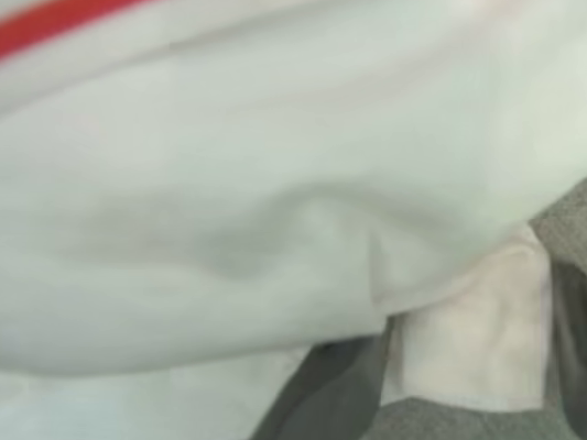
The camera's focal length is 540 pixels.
Question: Which is further off, the spot at <575, 245> or the spot at <10, 436>? Reply in plain English.
Answer: The spot at <10, 436> is further.

Question: Compute the depth of the spot at <466, 420> in camera coordinates. Reply in plain English.
Answer: I'd estimate 3.6 inches.

Question: Can you tell how far the spot at <441, 411> is from the camera? Reply in plain English.
Answer: Roughly 3.6 inches.

Question: What is the distance between the spot at <466, 420> and the spot at <10, 436>, measured point to point? Reply in plain English.
Answer: About 3.2 inches, straight-line.

